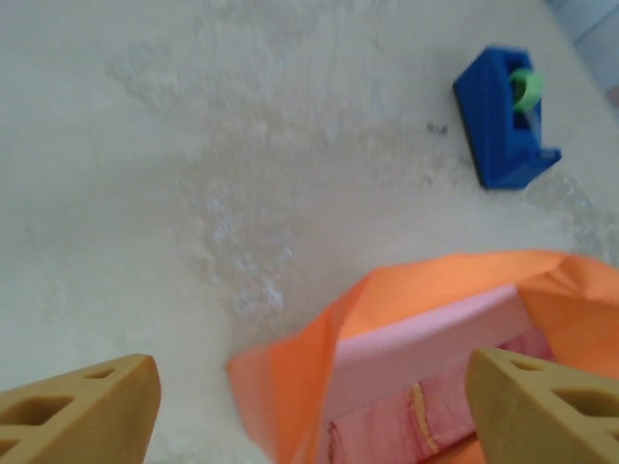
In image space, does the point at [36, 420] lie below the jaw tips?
yes

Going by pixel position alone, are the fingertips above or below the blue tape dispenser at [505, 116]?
below

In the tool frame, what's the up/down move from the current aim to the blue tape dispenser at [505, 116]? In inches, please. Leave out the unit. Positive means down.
-0.2

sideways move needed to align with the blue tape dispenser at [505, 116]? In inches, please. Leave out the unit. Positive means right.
8.3

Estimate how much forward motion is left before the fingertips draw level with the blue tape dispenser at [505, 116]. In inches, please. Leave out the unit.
13.7

